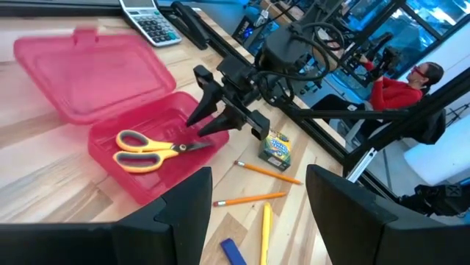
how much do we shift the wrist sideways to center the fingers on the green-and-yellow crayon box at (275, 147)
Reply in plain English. Around 75 millimeters to the right.
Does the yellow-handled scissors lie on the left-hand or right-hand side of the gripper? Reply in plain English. Going by the photo, left.
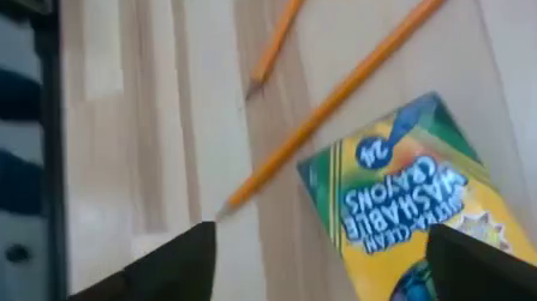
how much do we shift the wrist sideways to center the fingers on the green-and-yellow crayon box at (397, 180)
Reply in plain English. Around 40 millimeters to the right.
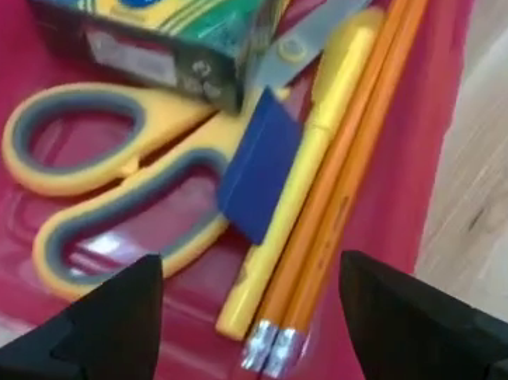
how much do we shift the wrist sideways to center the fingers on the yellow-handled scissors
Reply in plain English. Around 25 millimeters to the left.
